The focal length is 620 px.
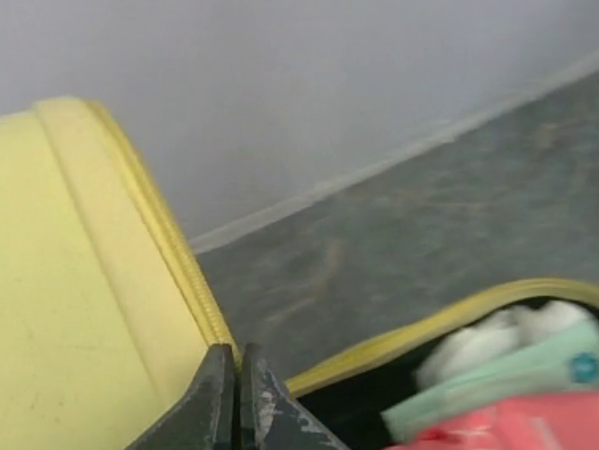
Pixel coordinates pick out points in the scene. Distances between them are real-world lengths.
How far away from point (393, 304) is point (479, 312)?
0.480 feet

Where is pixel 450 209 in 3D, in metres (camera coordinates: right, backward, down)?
(0.164, -0.699, -0.016)

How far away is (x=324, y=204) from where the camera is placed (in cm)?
73.7

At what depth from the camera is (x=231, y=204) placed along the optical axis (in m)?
0.720

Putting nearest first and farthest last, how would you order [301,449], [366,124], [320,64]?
[301,449] → [320,64] → [366,124]

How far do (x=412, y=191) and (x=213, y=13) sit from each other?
0.306 metres

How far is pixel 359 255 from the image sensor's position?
2.259 feet

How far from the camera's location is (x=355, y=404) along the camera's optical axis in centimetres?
54.6

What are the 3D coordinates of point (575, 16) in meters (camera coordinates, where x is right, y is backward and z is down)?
(0.300, -0.718, -0.225)

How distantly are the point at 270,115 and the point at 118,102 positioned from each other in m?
0.158

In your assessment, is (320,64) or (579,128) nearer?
(320,64)

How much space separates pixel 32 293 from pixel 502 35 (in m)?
0.643

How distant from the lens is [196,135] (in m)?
0.630

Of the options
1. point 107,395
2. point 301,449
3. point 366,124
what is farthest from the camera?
point 366,124

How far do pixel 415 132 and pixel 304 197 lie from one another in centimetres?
15.0

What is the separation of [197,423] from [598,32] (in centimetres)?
78.9

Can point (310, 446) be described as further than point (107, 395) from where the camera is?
No

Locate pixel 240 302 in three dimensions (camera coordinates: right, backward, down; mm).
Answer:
(-66, -684, 87)

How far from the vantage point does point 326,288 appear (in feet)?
2.213

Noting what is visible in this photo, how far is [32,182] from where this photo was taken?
17.8 centimetres

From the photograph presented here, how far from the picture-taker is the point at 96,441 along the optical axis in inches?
5.35

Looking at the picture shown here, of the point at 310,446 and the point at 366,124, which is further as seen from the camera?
the point at 366,124

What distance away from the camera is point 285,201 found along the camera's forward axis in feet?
2.444
